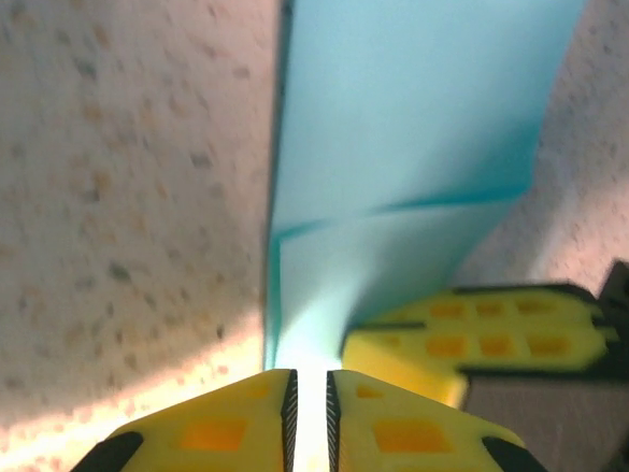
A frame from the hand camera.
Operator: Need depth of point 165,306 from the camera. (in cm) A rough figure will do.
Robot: 9 centimeters
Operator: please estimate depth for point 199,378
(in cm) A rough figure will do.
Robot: 10 centimeters
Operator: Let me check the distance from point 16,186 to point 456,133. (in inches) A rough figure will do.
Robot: 4 inches
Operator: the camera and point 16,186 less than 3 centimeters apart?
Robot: no
